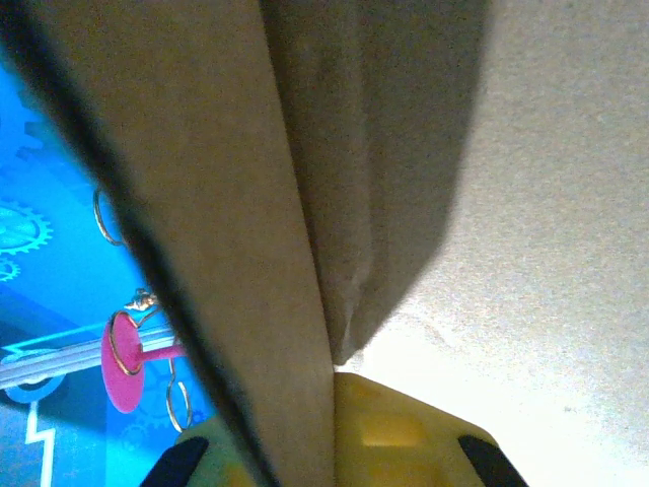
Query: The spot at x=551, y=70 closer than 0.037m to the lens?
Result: No
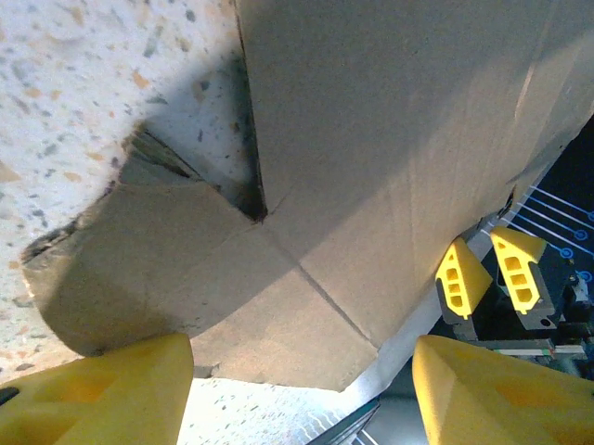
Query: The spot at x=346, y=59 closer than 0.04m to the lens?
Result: No
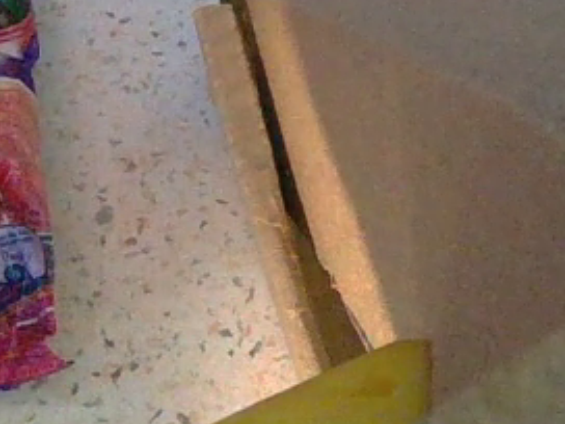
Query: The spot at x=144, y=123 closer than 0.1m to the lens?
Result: No
